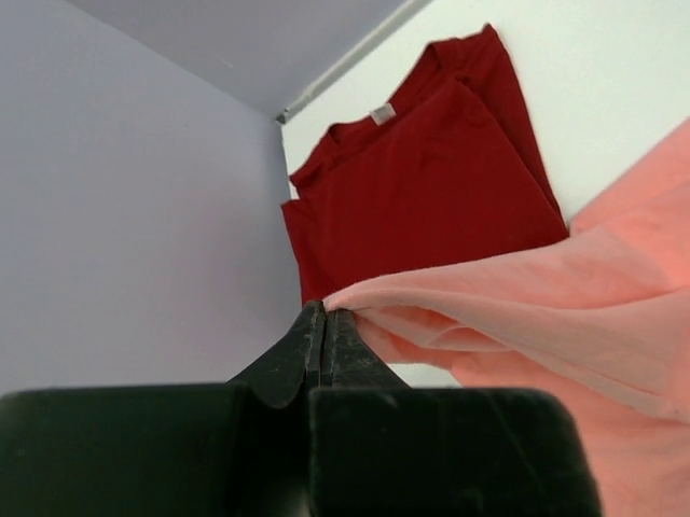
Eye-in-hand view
(1) How far are the surface at (232, 41) and the surface at (630, 105) from each other? I need it in cm. No need to be exact. Just the number.
Solution: 45
(2) camera to the surface at (232, 41) distance pls
I need it in cm. No need to be exact. Just the number.
Solution: 53
(3) Is it the surface at (375, 85) or the surface at (630, 105) that's closer to the camera?
Solution: surface at (630, 105)
(4) Which is the more distant of the surface at (167, 205) and the surface at (223, 26)?
Solution: surface at (223, 26)
(5) Would you say the surface at (341, 271) sits under 100 centimeters away from the camera? Return a boolean.
Solution: True
(6) Depth of the surface at (563, 433) from the viewer? I need it in cm. No need to be exact. Just the number.
Solution: 3
